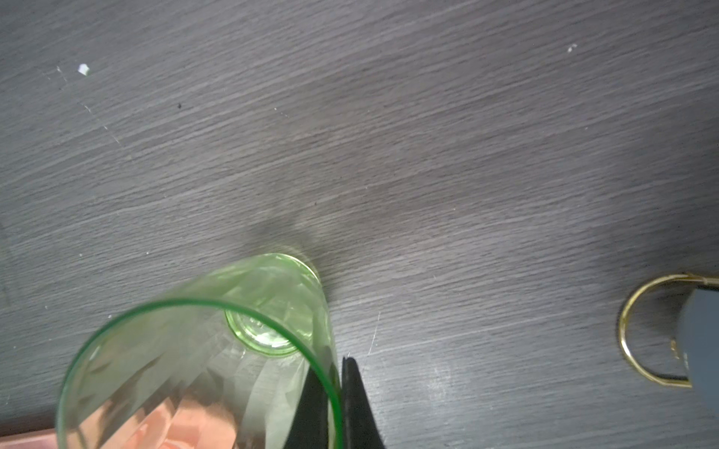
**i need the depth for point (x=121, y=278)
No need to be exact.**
About 18 centimetres.

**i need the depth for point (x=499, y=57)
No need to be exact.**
About 14 centimetres.

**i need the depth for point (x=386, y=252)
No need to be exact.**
About 16 centimetres.

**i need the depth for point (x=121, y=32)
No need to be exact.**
About 17 centimetres.

